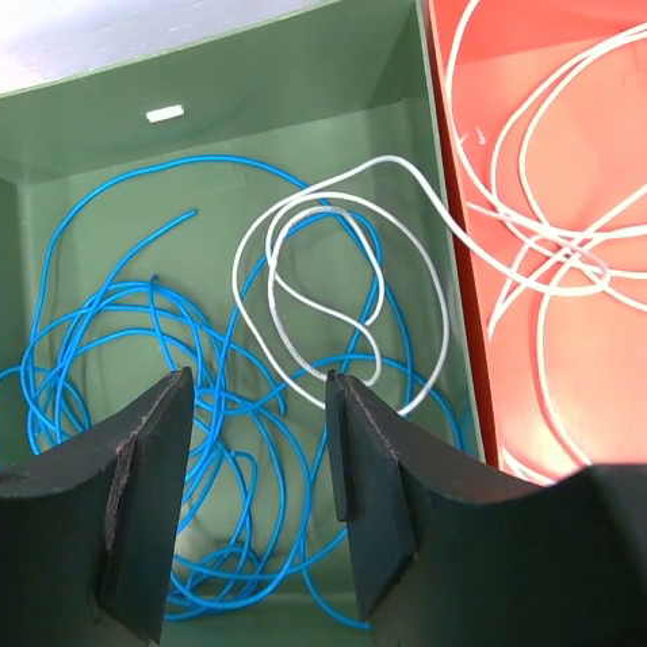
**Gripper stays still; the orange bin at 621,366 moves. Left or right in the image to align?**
left

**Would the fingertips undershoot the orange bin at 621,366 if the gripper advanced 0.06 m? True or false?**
false

